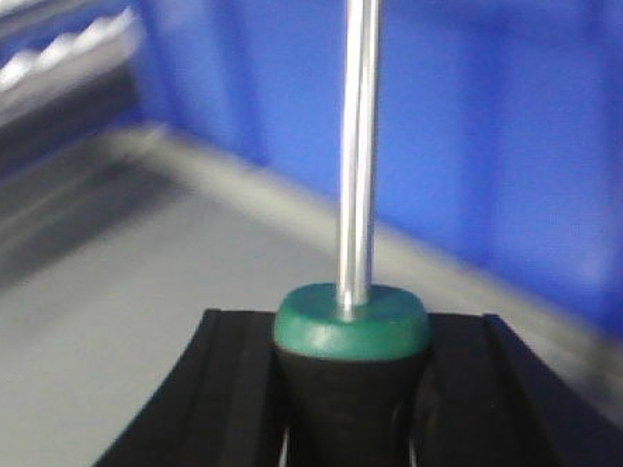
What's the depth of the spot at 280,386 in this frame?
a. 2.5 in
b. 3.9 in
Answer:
b
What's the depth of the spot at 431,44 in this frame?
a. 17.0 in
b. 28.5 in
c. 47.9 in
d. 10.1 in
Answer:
d
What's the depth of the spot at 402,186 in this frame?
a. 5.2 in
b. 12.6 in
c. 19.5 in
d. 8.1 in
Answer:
b
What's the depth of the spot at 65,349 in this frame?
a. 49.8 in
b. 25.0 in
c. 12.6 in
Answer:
c
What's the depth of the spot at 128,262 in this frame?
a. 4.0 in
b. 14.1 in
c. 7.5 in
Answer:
b
